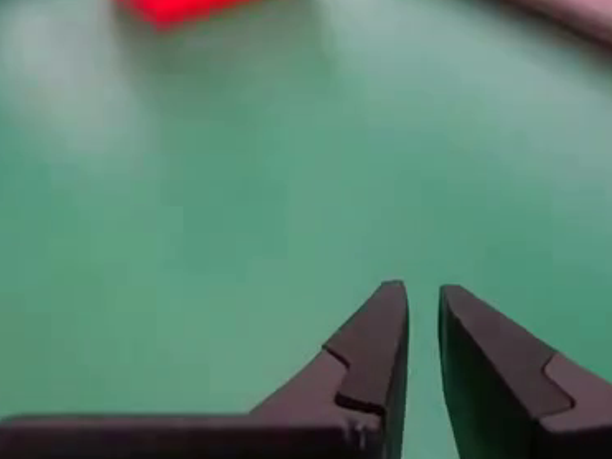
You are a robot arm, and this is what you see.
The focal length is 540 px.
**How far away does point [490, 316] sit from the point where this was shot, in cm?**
approx. 8.4 cm

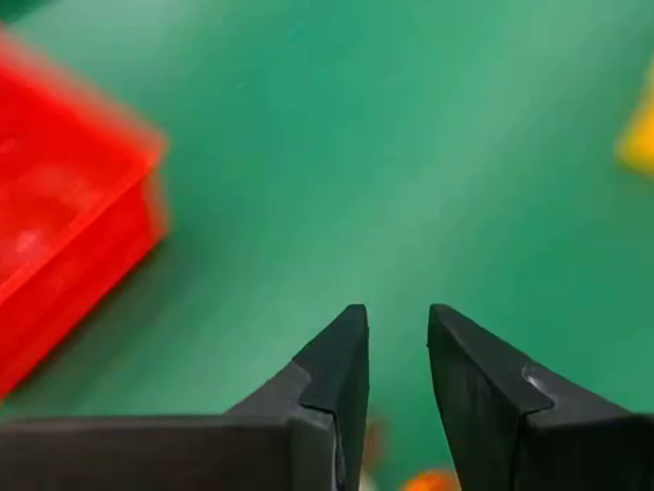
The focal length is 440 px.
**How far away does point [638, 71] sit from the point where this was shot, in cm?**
approx. 24.5 cm

